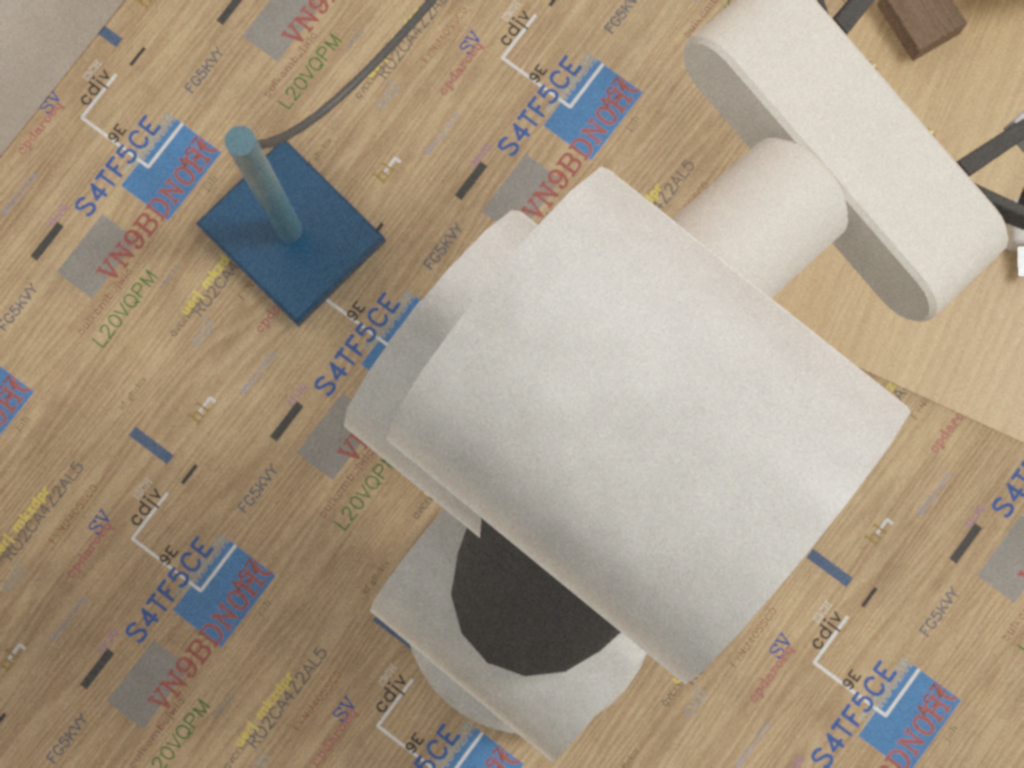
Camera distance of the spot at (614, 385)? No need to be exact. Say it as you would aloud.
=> Twenty-two inches.
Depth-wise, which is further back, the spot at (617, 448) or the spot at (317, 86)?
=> The spot at (317, 86).
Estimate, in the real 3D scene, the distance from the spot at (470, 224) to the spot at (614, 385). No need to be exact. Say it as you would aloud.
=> Twenty-five inches.
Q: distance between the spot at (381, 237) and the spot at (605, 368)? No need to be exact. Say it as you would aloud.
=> Twenty-four inches.
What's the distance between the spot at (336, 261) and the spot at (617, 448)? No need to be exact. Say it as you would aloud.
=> Twenty-four inches.
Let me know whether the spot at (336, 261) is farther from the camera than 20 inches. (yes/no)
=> Yes.
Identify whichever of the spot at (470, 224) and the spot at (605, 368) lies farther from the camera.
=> The spot at (470, 224).
